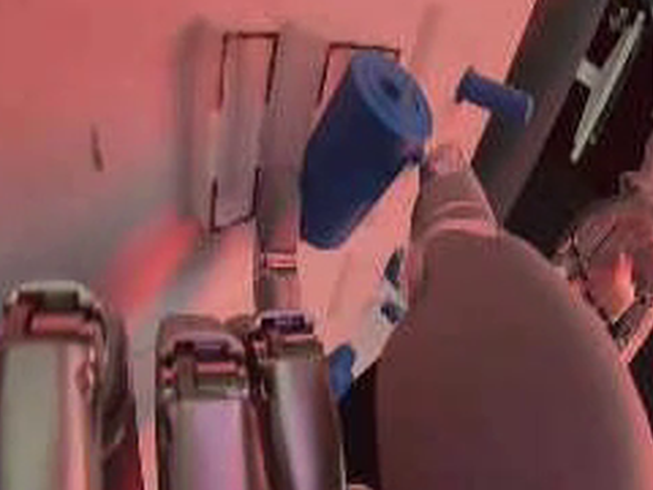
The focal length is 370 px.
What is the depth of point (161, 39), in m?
0.084
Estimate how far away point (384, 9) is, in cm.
13.8
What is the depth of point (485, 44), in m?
0.219
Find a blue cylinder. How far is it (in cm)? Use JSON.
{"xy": [360, 142], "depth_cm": 11.2}
